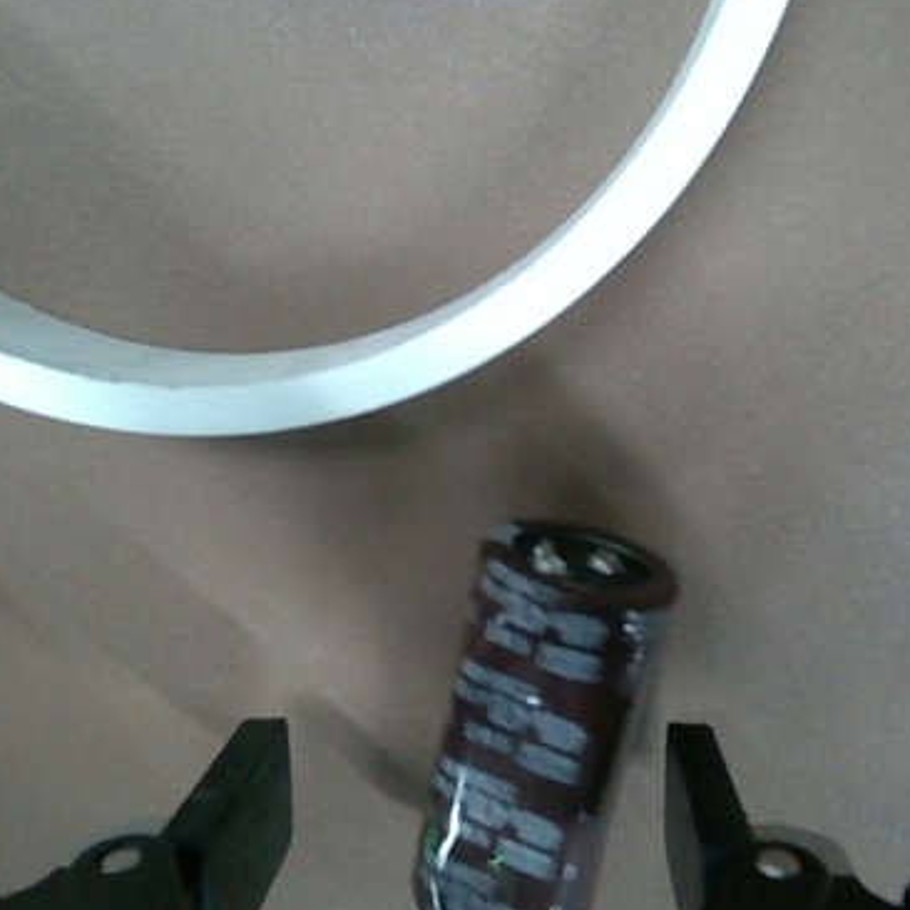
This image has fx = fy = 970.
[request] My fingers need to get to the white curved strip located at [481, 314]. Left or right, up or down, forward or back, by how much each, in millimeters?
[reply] right by 3 millimeters; up by 81 millimeters; back by 24 millimeters
